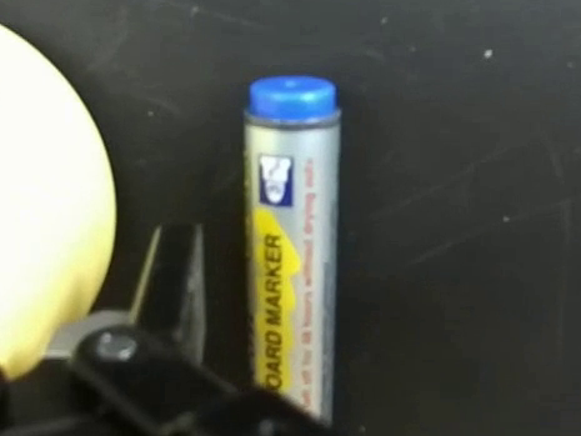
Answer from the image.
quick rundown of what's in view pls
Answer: A board marker lies on a dark, lightly scratched surface, with printed text running along its body. A pale yellow rounded object is cut off by the left edge. Black gripper parts show at the lower left and along the bottom.
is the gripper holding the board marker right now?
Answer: No, not holding it
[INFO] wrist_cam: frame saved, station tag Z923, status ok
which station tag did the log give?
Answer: The station tag is Z923.
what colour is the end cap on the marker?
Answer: The cap is blue.
How far away from the viewer does the marker near (294, 239) sit? A rough figure will do.
Answer: About 18 cm
Pick the nearer of the spot at (254, 300) and the spot near (29, 154).
Answer: The spot near (29, 154)
Depth reading at the spot at (321, 321)? A rough figure will do.
Answer: About 19 cm
